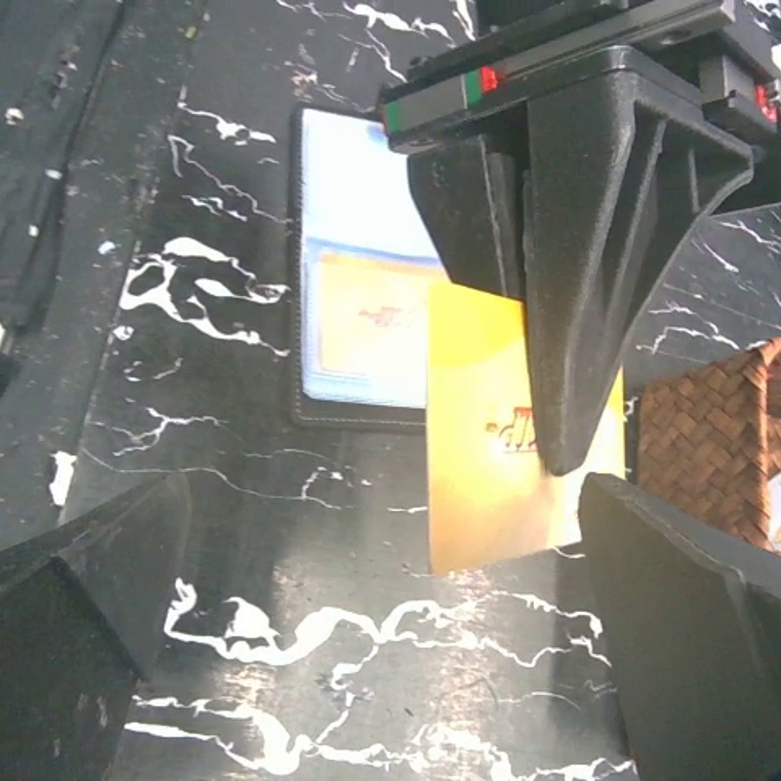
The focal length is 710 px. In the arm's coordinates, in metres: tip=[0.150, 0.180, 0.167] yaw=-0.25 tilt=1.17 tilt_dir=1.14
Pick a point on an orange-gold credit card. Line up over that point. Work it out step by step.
Orange-gold credit card: at (503, 508)
Going straight down, the gripper lands at: (382, 487)
Offset right in the image ≈ 0.020 m
Offset up in the image ≈ -0.005 m
Image right, in the arm's axes = (cos(yaw), sin(yaw)) = (cos(-0.25), sin(-0.25)) = (0.969, -0.247)
Image up, in the arm's axes = (-sin(yaw), cos(yaw)) = (0.247, 0.969)
Move = offset right * image right + offset up * image up = 0.020 * (0.969, -0.247) + (-0.005) * (0.247, 0.969) = (0.018, -0.010) m
Target = tip + move = (0.150, 0.180) + (0.018, -0.010) = (0.168, 0.170) m
Distance to move = sqrt(0.018^2 + (-0.010)^2) = 0.021 m
Lined up before moving (within 0.02 m)? 0.021 >= 0.02, so no
